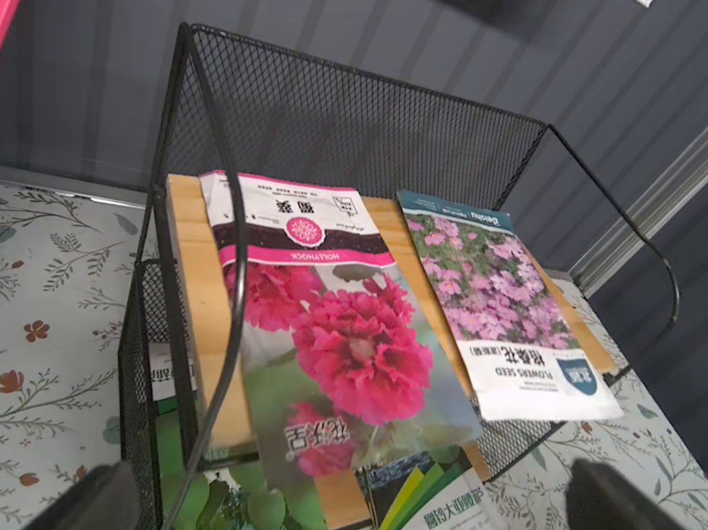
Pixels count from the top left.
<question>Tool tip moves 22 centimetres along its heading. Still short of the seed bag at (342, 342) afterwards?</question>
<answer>No</answer>
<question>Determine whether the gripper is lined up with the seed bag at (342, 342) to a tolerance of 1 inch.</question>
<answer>No</answer>
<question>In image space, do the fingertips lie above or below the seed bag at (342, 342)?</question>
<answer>Below</answer>
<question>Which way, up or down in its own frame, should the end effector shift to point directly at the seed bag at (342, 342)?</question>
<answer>Down</answer>
